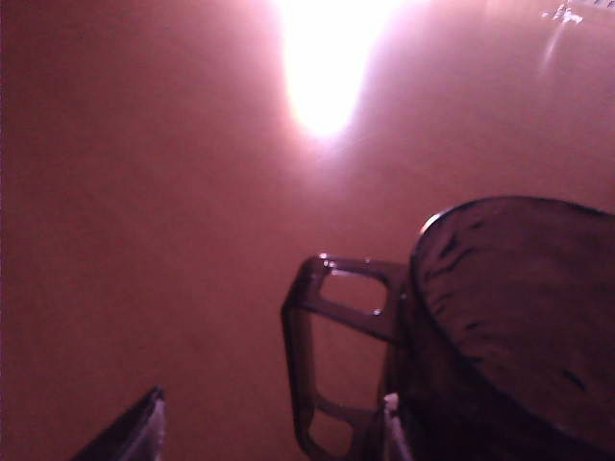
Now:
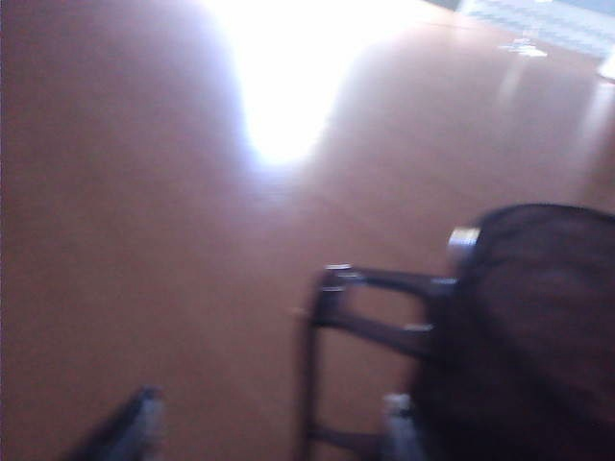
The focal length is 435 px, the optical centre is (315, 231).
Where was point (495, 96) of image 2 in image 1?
[542, 64]
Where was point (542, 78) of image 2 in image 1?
[583, 42]
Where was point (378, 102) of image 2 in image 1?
[434, 77]
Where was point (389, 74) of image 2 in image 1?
[438, 49]
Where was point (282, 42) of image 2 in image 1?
[330, 26]
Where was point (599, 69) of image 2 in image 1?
out of view
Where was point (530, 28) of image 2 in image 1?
out of view
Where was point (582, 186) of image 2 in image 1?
out of view
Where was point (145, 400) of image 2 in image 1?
on the gripper
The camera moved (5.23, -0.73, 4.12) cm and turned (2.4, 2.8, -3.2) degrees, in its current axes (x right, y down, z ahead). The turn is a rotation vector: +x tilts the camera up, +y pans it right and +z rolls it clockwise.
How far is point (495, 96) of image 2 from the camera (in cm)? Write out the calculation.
Same point in image 1: (542, 64)
Lens distortion: small
Corrected for the turn = (542, 64) rotated by (-2.4, -2.8, 3.2) degrees = (521, 100)
Disparity in x = 521 - 495 = 26 px
Pixels from centre = 521 - 315 = 206 px
Depth = (focal length × move right - pixels from centre × move ahead) / disparity = (435 × 5.23 - 206 × 4.12) / 26 = (2275.05 - 848.72) / 26 = 1426.33 / 26 = 54.9 cm
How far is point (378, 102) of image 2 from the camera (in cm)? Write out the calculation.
Same point in image 1: (434, 77)
Lens distortion: small
Corrected for the turn = (434, 77) rotated by (-2.4, -2.8, 3.2) degrees = (418, 105)
Disparity in x = 418 - 378 = 40 px
Pixels from centre = 418 - 315 = 103 px
Depth = (focal length × move right - pixels from centre × move ahead) / disparity = (435 × 5.23 - 103 × 4.12) / 40 = (2275.05 - 424.36) / 40 = 1850.69 / 40 = 46.3 cm
